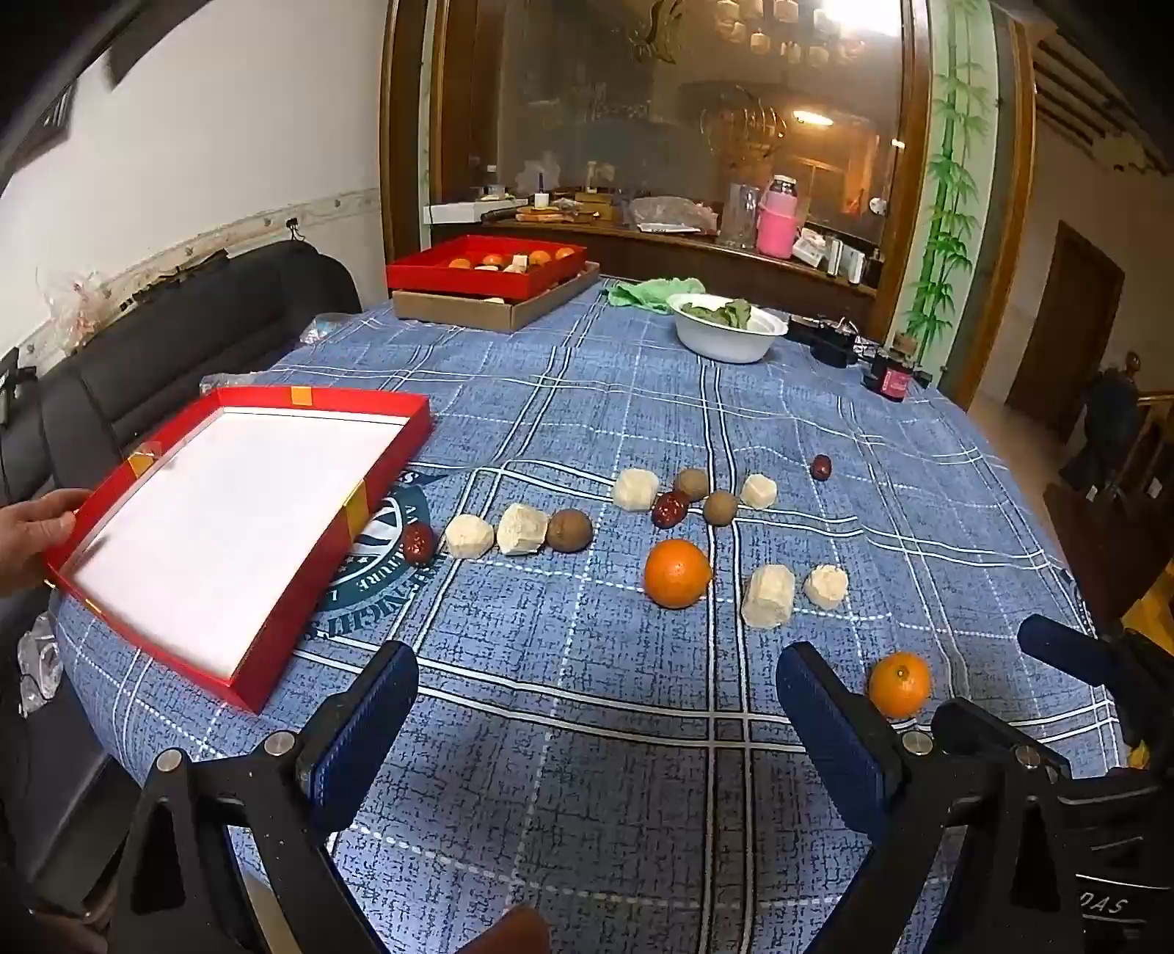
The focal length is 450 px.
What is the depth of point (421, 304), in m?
0.538
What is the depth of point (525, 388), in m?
0.409
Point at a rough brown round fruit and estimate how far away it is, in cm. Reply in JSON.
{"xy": [569, 531], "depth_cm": 24.7}
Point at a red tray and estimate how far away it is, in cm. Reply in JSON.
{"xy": [425, 269], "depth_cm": 52.8}
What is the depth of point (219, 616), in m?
0.185
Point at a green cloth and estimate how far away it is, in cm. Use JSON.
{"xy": [650, 296], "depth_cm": 63.2}
